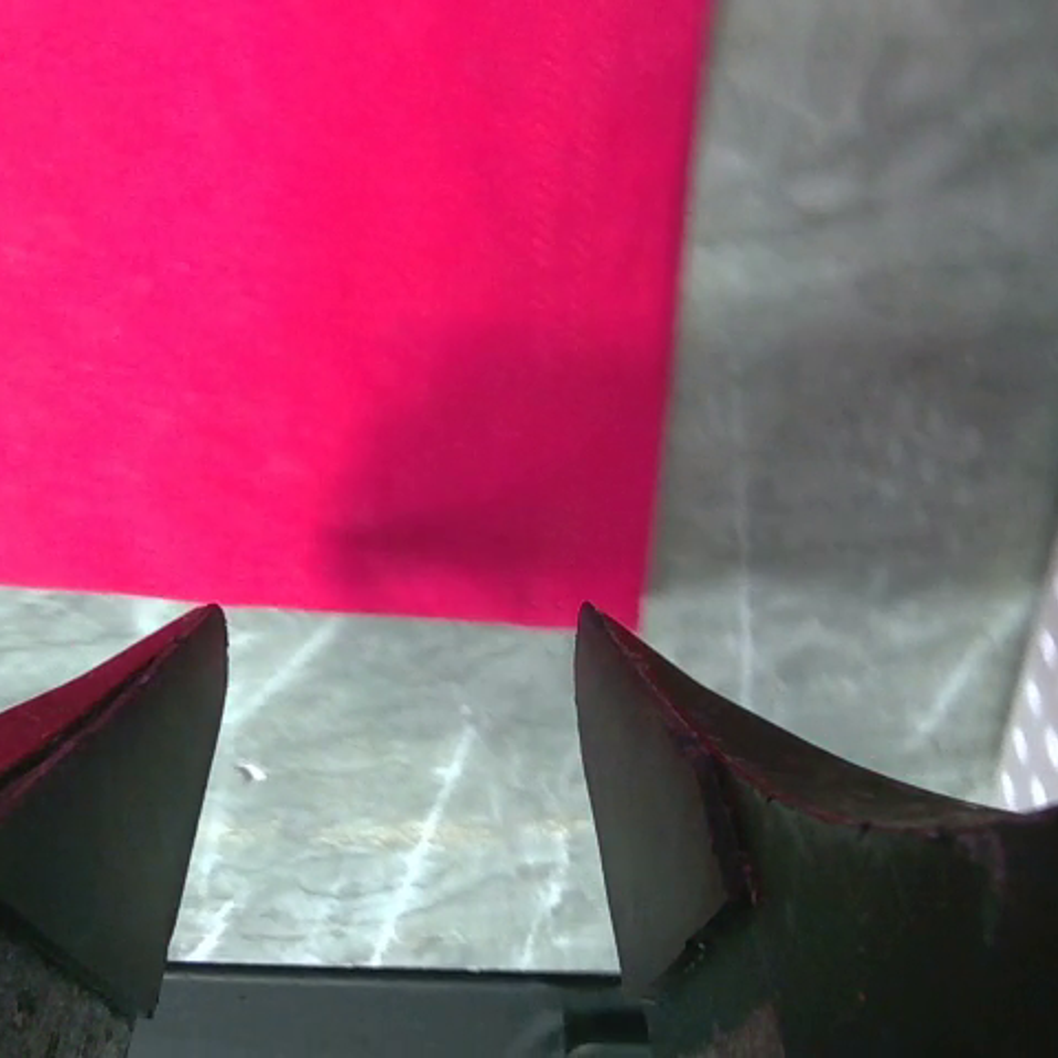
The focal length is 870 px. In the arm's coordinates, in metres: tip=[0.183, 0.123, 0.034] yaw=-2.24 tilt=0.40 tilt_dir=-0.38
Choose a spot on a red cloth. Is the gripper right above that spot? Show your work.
Red cloth: pixel (270, 303)
Where the gripper would land: (419, 552)
Error right in the image ≈ -0.026 m
Error up in the image ≈ 0.049 m
Image right, in the arm's axes = (cos(yaw), sin(yaw)) = (cos(-2.24), sin(-2.24)) = (-0.620, -0.784)
Image up, in the arm's axes = (-sin(yaw), cos(yaw)) = (0.784, -0.620)
Move = error right × image right + error up × image up = -0.026 × (-0.620, -0.784) + 0.049 × (0.784, -0.620) = (0.055, -0.010) m
New position = tip + move = (0.183, 0.123) + (0.055, -0.010) = (0.238, 0.113) m
Length of the move = √(0.055² + (-0.010)²) = 0.056 m
Lined up (within 0.02 m)? 0.056 ≥ 0.02, so no
